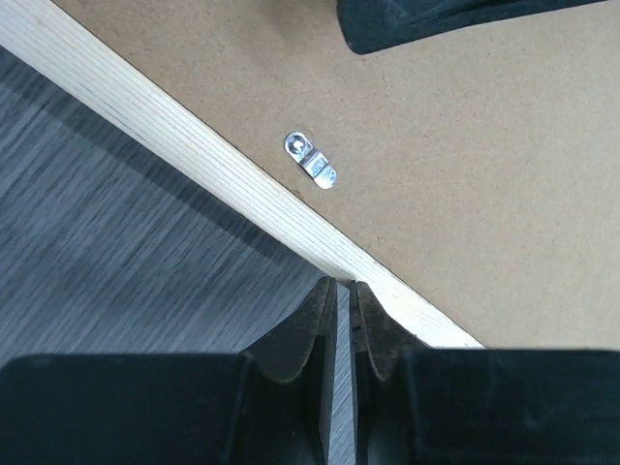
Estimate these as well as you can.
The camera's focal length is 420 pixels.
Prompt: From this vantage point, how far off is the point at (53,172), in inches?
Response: 5 inches

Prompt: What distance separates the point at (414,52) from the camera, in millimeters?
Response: 140 millimeters

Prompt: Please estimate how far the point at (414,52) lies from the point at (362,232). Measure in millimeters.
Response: 65 millimeters

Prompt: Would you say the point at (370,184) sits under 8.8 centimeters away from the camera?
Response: No

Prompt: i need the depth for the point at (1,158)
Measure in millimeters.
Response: 116 millimeters

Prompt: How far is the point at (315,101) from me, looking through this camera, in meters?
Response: 0.13 meters

